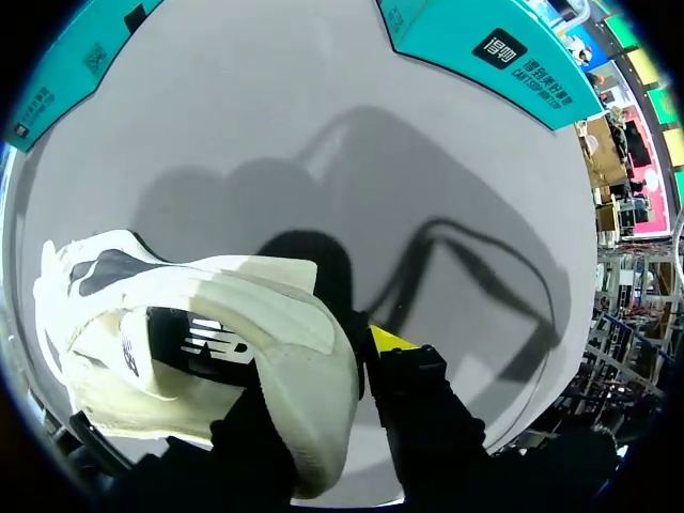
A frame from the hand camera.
Depth estimate for the spot at <249, 162>, please.
Answer: about 0.148 metres
From this vantage point, how far off is the spot at <251, 251>?
Answer: about 0.147 metres
So how far is the spot at <511, 356> from the spot at <249, 162>?
Answer: about 0.349 metres
What depth does the camera see the spot at <393, 248> at?
Answer: about 0.170 metres
Where along the depth axis is the spot at <264, 164>, counting from the camera?
Answer: about 0.150 metres
